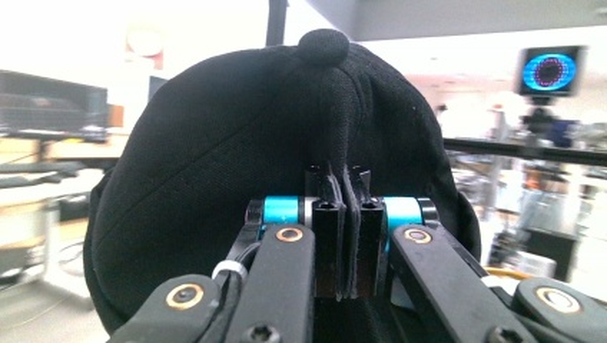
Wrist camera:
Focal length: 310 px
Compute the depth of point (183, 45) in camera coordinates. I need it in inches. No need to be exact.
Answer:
80
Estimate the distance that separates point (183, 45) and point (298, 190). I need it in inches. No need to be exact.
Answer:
87
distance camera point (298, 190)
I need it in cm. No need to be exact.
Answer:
12
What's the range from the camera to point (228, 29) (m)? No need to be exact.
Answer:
2.07
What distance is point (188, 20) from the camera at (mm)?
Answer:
2007
